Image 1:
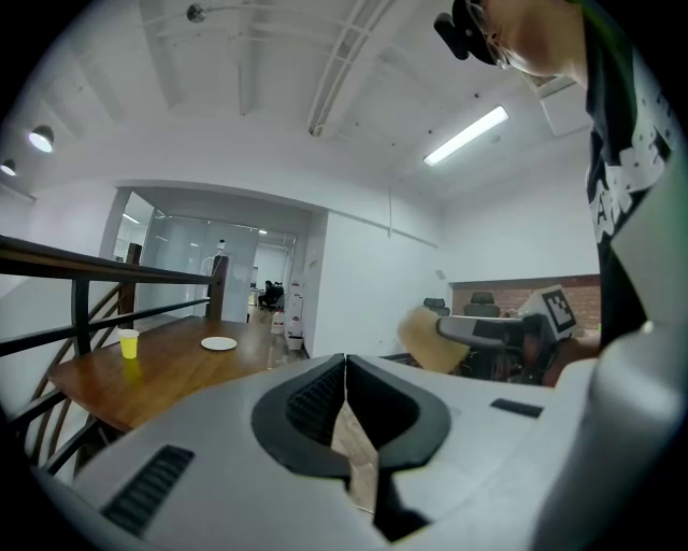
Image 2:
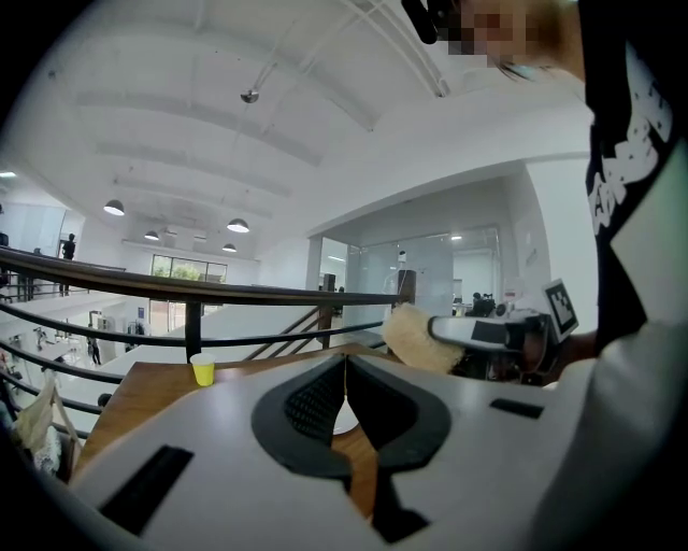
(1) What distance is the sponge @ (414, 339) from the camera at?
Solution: 0.15m
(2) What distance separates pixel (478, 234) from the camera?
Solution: 2.61m
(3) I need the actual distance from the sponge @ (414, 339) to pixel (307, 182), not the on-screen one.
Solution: 4.04m
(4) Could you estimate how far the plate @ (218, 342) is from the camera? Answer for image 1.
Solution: 0.57m
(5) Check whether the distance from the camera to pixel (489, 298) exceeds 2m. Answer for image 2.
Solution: yes
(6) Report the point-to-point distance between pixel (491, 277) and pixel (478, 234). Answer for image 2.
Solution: 1.01m
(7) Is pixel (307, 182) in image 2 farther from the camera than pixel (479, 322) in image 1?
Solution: yes
